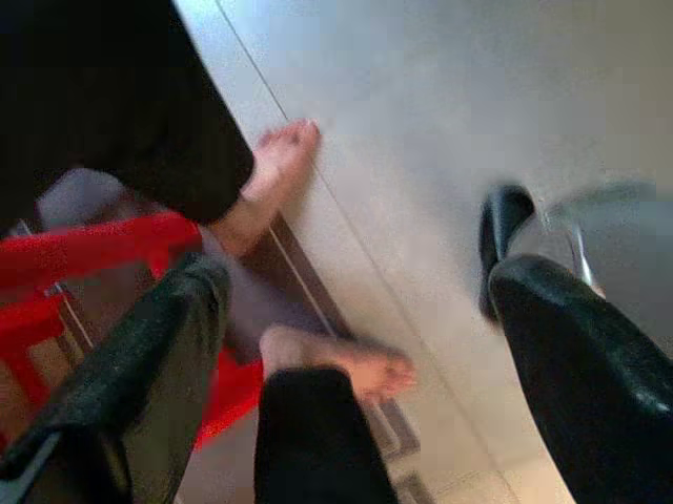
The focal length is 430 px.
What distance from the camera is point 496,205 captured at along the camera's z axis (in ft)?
1.96

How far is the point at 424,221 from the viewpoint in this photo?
2.083 feet

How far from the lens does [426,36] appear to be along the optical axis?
60.4cm

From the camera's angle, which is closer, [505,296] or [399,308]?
[505,296]

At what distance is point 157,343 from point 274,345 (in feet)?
1.91

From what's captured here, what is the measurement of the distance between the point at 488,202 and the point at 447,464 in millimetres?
419

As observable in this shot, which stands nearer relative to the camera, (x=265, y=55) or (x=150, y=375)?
(x=150, y=375)

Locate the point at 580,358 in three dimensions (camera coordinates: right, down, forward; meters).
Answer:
(0.039, 0.017, 0.068)

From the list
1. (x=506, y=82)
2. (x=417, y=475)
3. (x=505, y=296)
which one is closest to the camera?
(x=505, y=296)

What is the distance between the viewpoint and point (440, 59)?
1.981ft

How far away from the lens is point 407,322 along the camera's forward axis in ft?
2.17

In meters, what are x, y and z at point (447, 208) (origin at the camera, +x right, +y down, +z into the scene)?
(0.160, -0.062, 0.625)

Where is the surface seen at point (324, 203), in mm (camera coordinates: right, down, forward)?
(-21, -74, 669)

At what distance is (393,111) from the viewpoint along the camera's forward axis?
2.061 feet

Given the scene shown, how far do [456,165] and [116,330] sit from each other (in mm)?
598

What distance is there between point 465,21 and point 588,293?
2.046 ft

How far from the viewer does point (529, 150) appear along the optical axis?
0.59 metres

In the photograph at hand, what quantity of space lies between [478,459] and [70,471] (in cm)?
72.6

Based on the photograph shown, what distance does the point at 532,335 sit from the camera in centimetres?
8.5

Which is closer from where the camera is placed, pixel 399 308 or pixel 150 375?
pixel 150 375

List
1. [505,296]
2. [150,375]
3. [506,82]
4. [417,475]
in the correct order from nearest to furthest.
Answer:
[150,375]
[505,296]
[506,82]
[417,475]

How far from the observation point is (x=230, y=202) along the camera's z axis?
1.691 ft

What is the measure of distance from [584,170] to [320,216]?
14.87 inches
